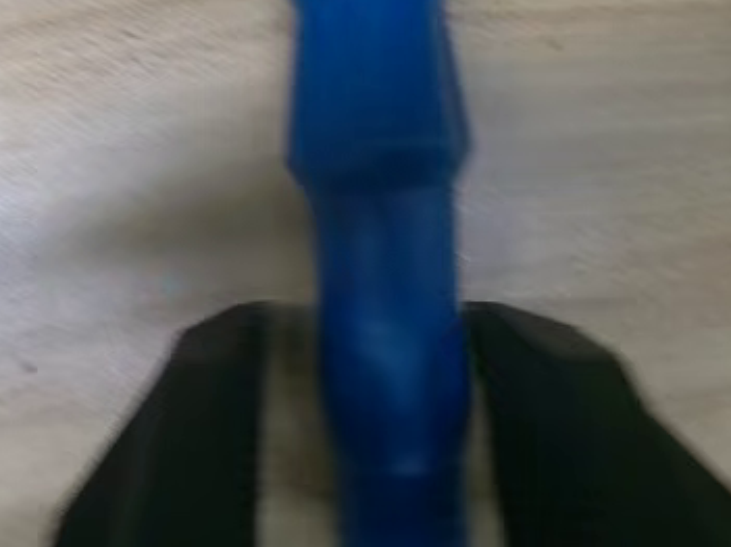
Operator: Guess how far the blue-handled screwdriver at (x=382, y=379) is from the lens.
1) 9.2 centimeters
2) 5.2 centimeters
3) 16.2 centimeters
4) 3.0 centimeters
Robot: 1) 9.2 centimeters
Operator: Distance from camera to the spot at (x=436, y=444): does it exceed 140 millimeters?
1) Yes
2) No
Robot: 2) No
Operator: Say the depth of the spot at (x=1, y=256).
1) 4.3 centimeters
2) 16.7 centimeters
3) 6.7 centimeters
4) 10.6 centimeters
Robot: 4) 10.6 centimeters
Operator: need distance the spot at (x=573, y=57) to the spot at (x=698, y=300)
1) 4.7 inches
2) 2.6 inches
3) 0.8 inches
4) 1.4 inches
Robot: 4) 1.4 inches
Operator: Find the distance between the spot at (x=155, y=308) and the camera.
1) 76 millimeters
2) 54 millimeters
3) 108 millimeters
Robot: 3) 108 millimeters
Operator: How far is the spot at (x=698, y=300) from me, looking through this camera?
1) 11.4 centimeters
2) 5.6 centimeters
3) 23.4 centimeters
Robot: 1) 11.4 centimeters
